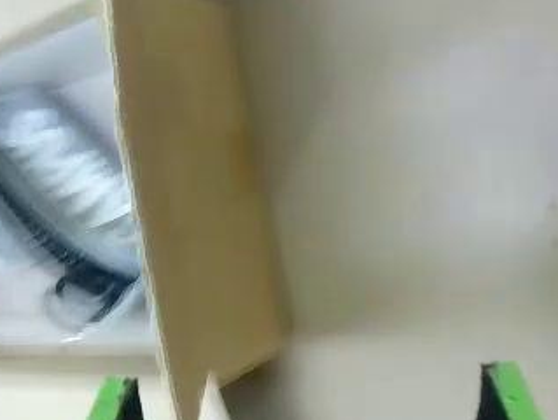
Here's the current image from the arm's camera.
The z-distance from the camera to the point at (345, 35) is 0.40 m.
The camera is separated from the point at (0, 83) by 0.45 m.
The point at (397, 380) appears at a camera distance of 0.41 m.
The distance separating the point at (487, 249) and the point at (539, 86) is roughly 0.10 m.
The distance from the camera to the point at (553, 317) is 0.35 m.
The camera's distance to the point at (65, 405) comes out to 0.42 m.
Between the point at (345, 35) and the point at (0, 83), the distance is 0.26 m.
The camera is separated from the point at (539, 86) by 0.34 m.
